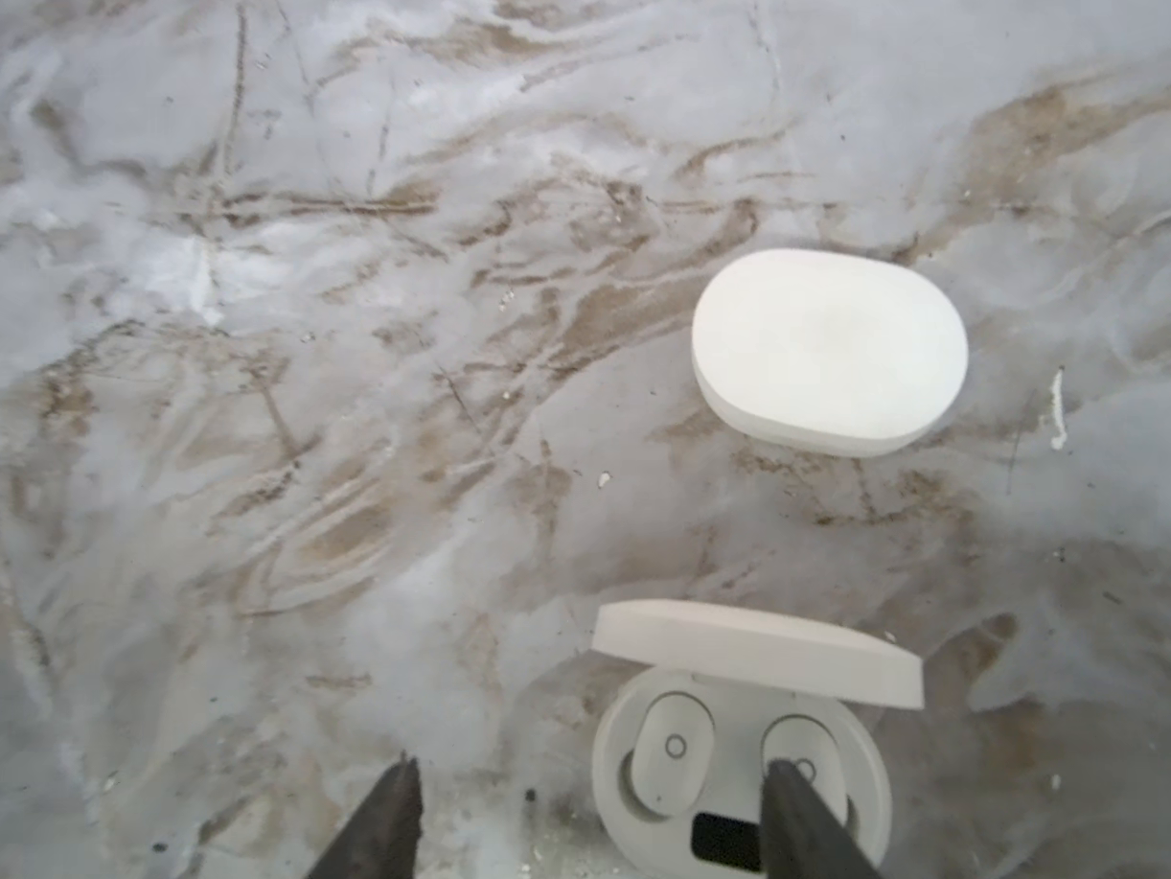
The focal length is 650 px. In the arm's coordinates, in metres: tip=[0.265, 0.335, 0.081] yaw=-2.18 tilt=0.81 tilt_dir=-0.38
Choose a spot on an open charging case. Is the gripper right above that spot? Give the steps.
Open charging case: pixel (609, 793)
Where the gripper would land: (632, 754)
Error right in the picture ~ -0.005 m
Error up in the picture ~ -0.007 m
Picture right, in the arm's axes = (cos(yaw), sin(yaw)) = (cos(-2.18), sin(-2.18)) = (-0.572, -0.820)
Picture up, in the arm's axes = (-sin(yaw), cos(yaw)) = (0.820, -0.572)
Move = error right * picture right + error up * picture up = -0.005 * (-0.572, -0.820) + (-0.007) * (0.820, -0.572) = (-0.003, 0.008) m
Target = tip + move = (0.265, 0.335) + (-0.003, 0.008) = (0.262, 0.343) m
Distance to move = sqrt((-0.003)**2 + 0.008**2) = 0.009 m
Lined up (within 0.02 m)? 0.009 < 0.02, so yes
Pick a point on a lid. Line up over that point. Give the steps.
Lid: pixel (763, 648)
Where the gripper would land: (632, 754)
Error right in the picture ~ 0.027 m
Error up in the picture ~ 0.020 m
Picture right, in the arm's axes = (cos(yaw), sin(yaw)) = (cos(-2.18), sin(-2.18)) = (-0.572, -0.820)
Picture up, in the arm's axes = (-sin(yaw), cos(yaw)) = (0.820, -0.572)
Move = error right * picture right + error up * picture up = 0.027 * (-0.572, -0.820) + 0.020 * (0.820, -0.572) = (0.001, -0.034) m
Target = tip + move = (0.265, 0.335) + (0.001, -0.034) = (0.266, 0.301) m
Distance to move = sqrt(0.001**2 + (-0.034)**2) = 0.034 m
Already lined up (within 0.02 m)? 0.034 >= 0.02, so no
